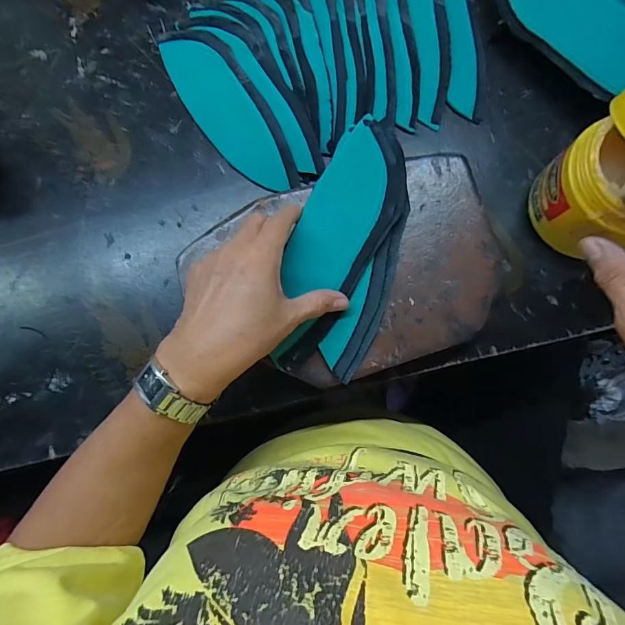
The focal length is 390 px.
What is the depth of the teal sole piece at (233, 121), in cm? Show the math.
Endpoints: (173, 36), (279, 192)
Actual span ≈ 18.4 cm
Span in pixels = √((279 - 173)² + (192 - 36)²) = 189 px
Depth = focal length · actual span / span in pixels = 390 · 18.4 / 189 = 38.0 cm
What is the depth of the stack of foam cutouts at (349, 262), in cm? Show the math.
Endpoints: (360, 120), (297, 369)
Actual span ≈ 21.6 cm
Span in pixels = √((360 - 297)² + (369 - 120)²) = 257 px
Depth = focal length · actual span / span in pixels = 390 · 21.6 / 257 = 32.8 cm
